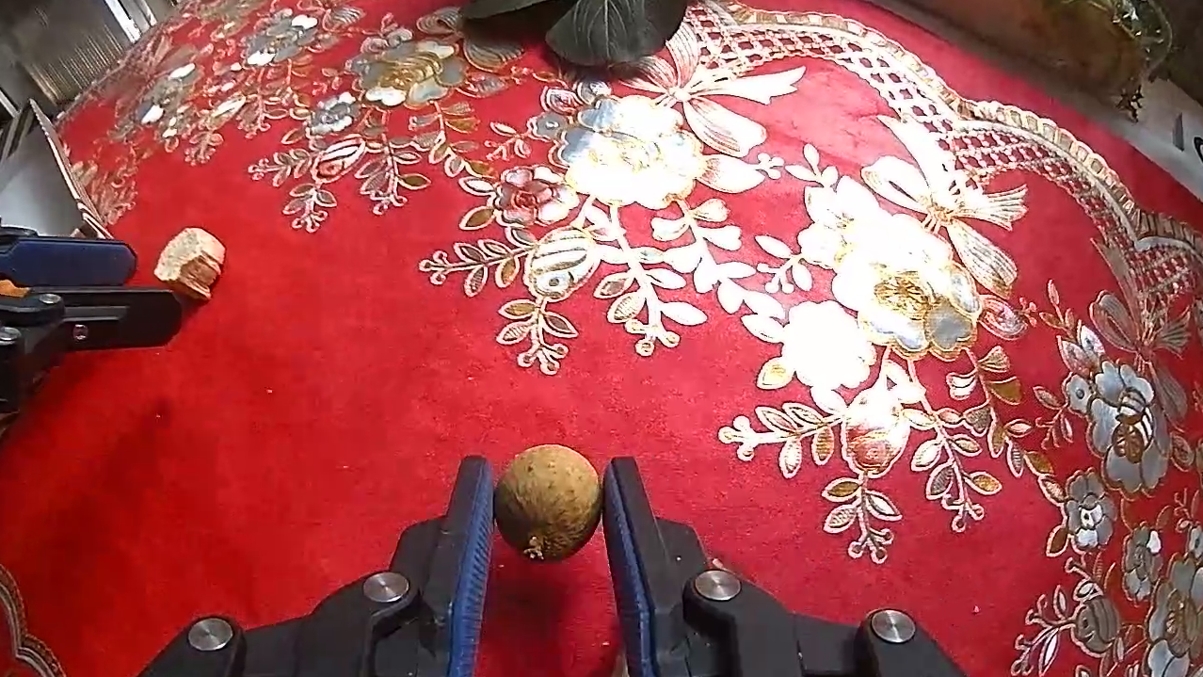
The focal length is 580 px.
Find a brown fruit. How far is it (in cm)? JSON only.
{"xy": [550, 486], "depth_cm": 11.4}
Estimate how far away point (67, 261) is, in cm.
16.3
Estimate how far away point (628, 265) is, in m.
0.177
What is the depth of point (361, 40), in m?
0.258
